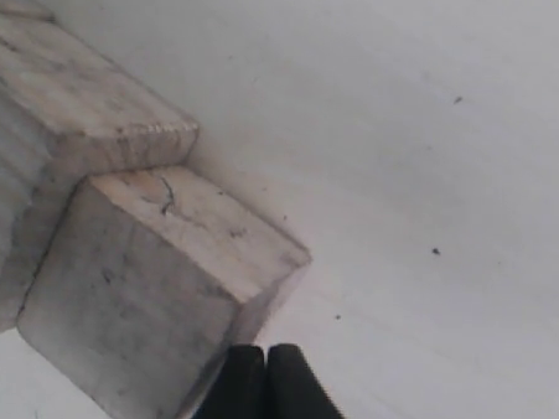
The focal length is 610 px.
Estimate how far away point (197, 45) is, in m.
0.139
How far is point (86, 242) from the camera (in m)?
0.113
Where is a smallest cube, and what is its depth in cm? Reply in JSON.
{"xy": [151, 311], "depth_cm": 11.0}
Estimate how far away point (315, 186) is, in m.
0.135
